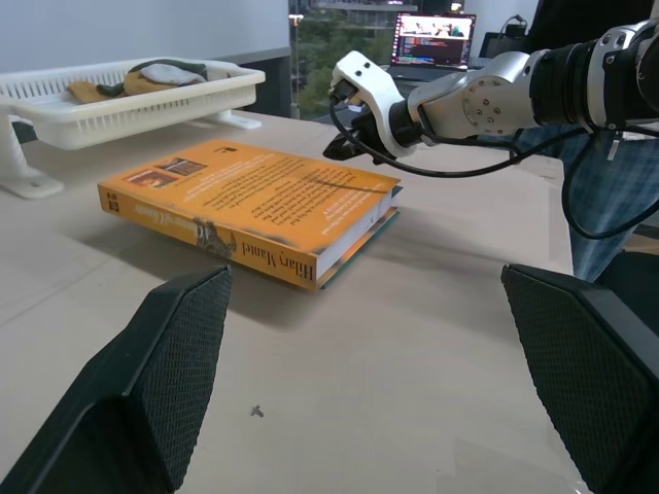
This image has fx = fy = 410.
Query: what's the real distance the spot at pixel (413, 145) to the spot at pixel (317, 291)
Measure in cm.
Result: 18.3 centimetres
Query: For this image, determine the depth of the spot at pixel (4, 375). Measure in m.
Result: 0.251 metres
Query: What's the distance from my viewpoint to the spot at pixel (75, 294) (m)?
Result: 0.317 metres
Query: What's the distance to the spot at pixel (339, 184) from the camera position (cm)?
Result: 38.4 centimetres
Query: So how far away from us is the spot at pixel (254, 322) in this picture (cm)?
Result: 29.8 centimetres
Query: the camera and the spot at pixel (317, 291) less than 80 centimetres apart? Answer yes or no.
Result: yes
